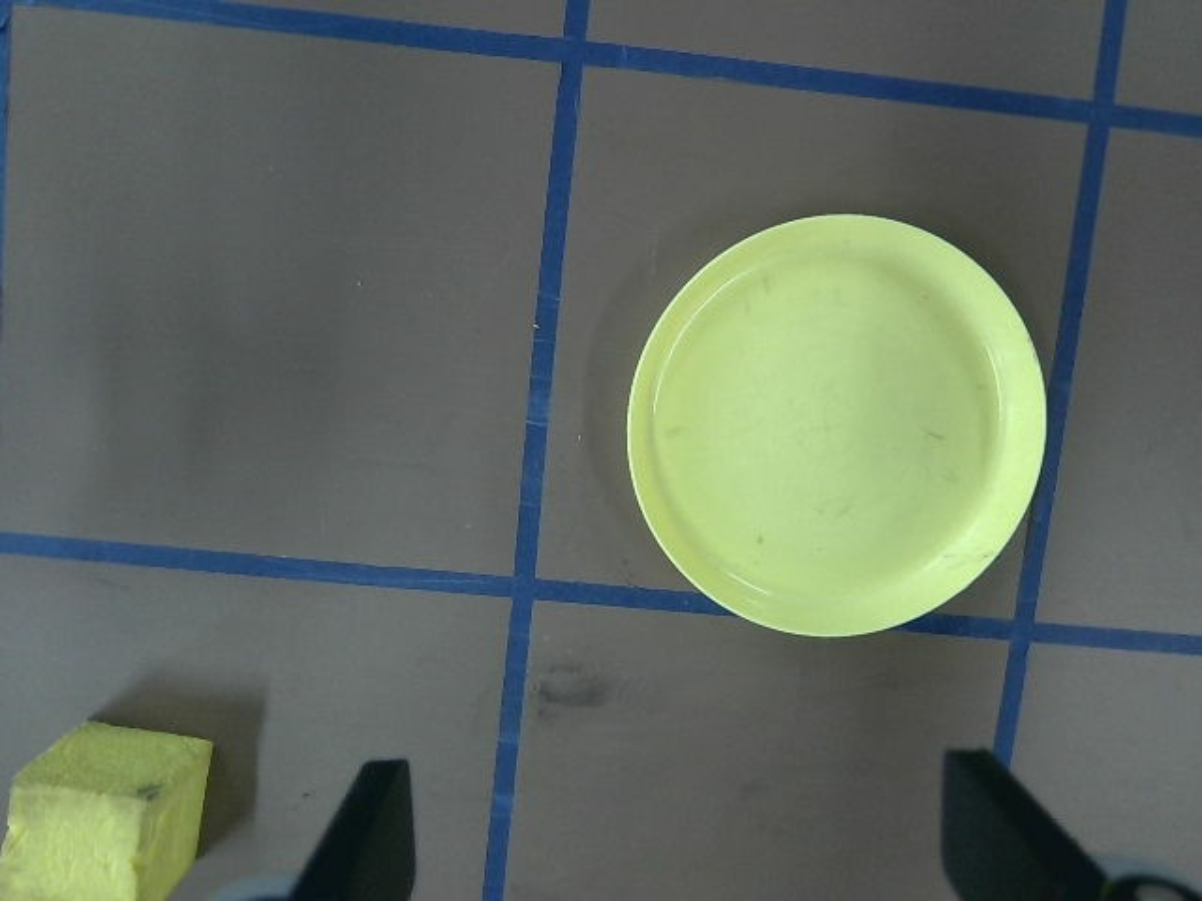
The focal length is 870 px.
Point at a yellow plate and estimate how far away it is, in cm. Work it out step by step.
Position in the image: (836, 423)
Endpoints: (836, 216), (836, 635)
Apparent size = 635 - 216 = 419 px
True size: about 18.5 cm
Distance = focal length * true size / apparent size = 870 * 18.5 / 419 = 38.4 cm
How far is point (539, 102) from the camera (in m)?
0.37
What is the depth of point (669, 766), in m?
0.41
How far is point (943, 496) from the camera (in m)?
0.40
